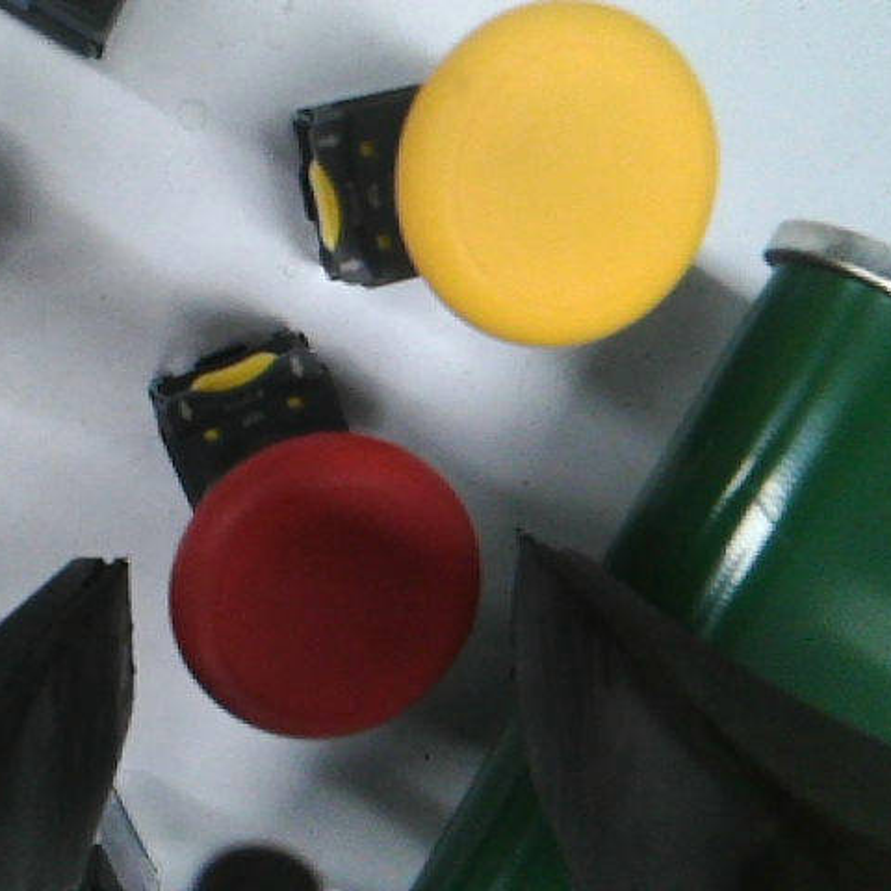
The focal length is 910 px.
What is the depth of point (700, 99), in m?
0.105
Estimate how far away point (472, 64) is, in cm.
10.0
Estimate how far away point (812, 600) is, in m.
0.130
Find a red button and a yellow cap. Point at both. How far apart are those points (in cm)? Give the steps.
Red button: pixel (325, 580), depth ≈ 10.9 cm
Yellow cap: pixel (561, 153), depth ≈ 10.3 cm
Difference in the image plane ≈ 5.6 cm
Depth difference = 10.9 - 10.3 = 0.6 cm
Distance = √(difference in the image plane² + depth difference²) = √(5.6² + 0.6²) = 5.6 cm
